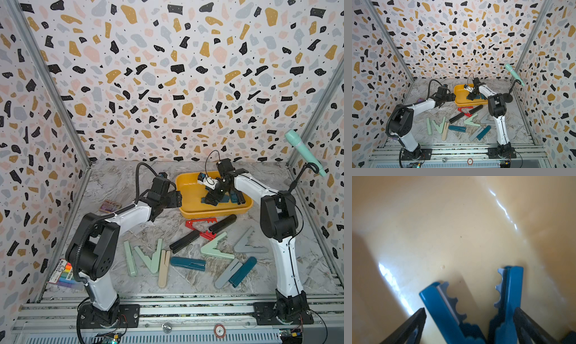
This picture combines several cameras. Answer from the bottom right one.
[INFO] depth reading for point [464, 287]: 122 mm
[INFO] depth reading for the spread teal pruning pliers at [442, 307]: 88 mm
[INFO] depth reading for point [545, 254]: 114 mm
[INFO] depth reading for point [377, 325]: 120 mm
